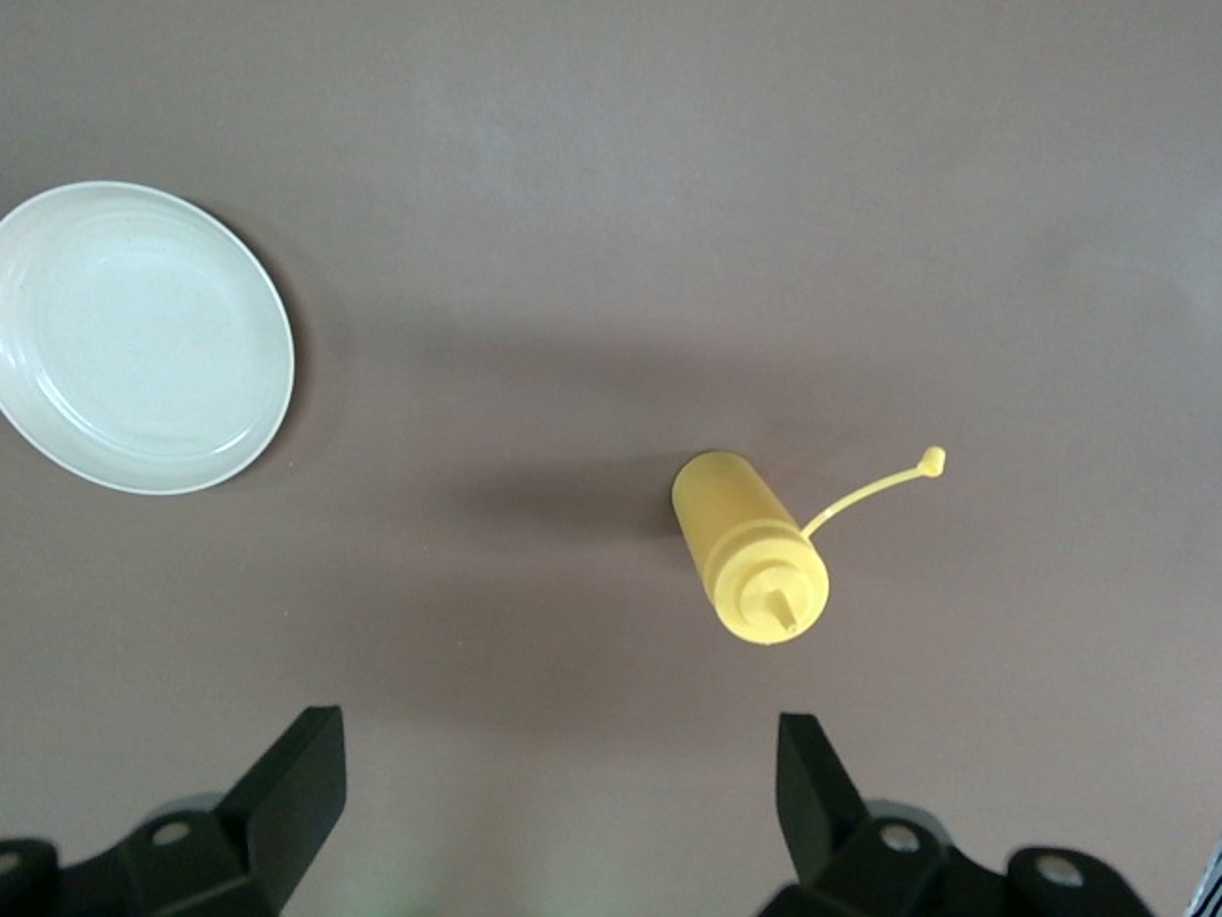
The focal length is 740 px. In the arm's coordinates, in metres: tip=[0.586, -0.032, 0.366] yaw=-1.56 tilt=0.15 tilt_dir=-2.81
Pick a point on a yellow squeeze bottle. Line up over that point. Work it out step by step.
Yellow squeeze bottle: at (760, 568)
Where the gripper would land: (569, 411)
Gap right in the picture ≈ 0.097 m
Gap up in the picture ≈ -0.052 m
Picture right, in the arm's axes = (cos(yaw), sin(yaw)) = (cos(-1.56), sin(-1.56)) = (0.011, -1.000)
Picture up, in the arm's axes = (-sin(yaw), cos(yaw)) = (1.000, 0.011)
Move = gap right · picture right + gap up · picture up = 0.097 · (0.011, -1.000) + (-0.052) · (1.000, 0.011) = (-0.051, -0.098) m
Goal = tip + move = (0.586, -0.032) + (-0.051, -0.098) = (0.535, -0.130) m
Length of the move = √((-0.051)² + (-0.098)²) = 0.110 m
Already lined up (within 0.02 m)? 0.110 ≥ 0.02, so no
